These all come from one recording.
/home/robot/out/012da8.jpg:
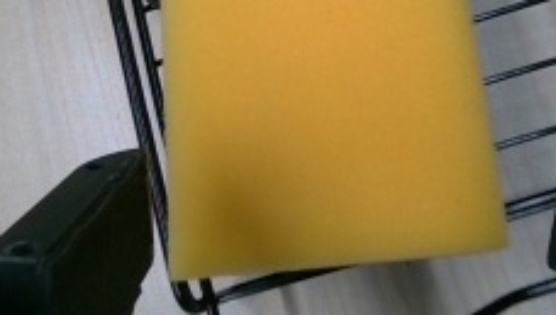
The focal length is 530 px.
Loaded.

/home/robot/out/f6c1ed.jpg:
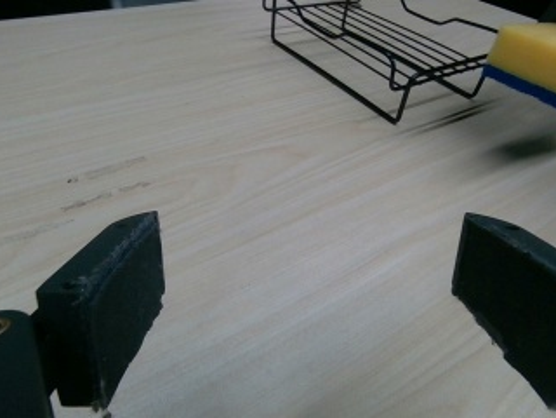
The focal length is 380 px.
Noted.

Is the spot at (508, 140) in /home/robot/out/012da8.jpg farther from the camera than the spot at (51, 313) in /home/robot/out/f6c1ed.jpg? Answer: Yes.
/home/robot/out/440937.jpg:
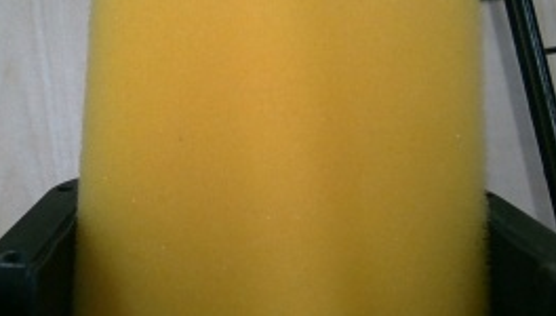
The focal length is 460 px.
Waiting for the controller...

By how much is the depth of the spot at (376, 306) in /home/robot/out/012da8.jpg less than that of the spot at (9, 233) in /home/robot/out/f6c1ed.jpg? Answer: 41 mm.
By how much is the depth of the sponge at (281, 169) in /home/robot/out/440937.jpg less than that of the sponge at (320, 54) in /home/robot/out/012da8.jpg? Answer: 39 mm.
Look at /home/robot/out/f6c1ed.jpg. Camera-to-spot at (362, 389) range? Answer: 163 mm.
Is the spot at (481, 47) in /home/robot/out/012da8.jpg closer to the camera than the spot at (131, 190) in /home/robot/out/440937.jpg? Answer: No.
